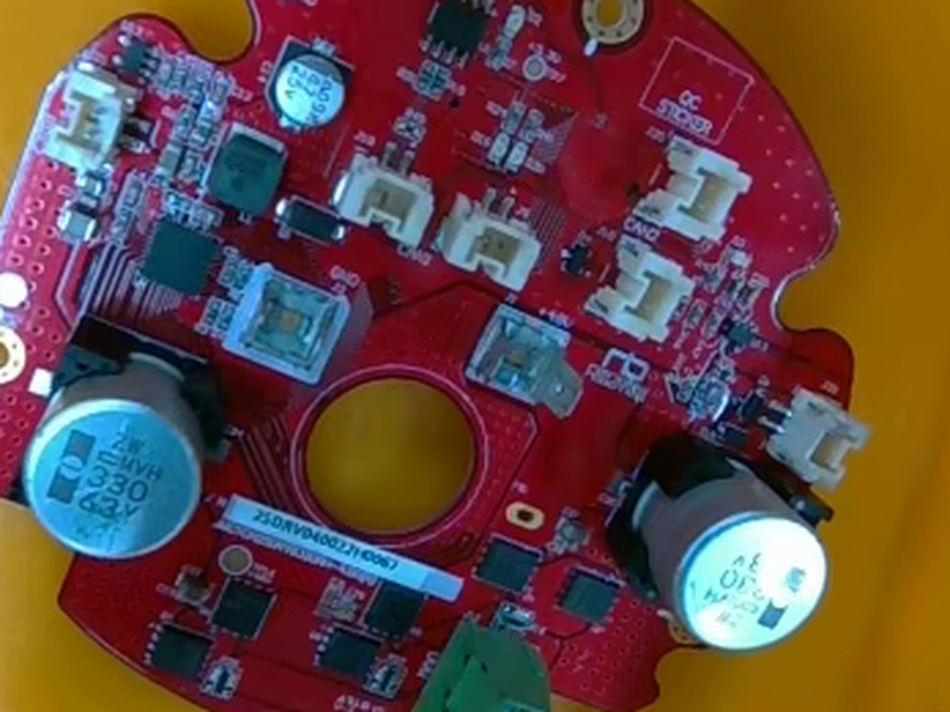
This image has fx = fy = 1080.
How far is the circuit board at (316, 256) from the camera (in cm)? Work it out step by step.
Actual size ≈ 7.3 cm
Endpoints: (76, 56), (617, 507)
Size in the image = √((617 − 76)² + (507 − 56)²) = 704 px
Distance from the camera = focal length × actual size / size in the image = 1080 × 7.3 / 704 = 11.2 cm
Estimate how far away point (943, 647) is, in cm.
13.1
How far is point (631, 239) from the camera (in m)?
0.11
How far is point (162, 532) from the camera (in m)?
0.10
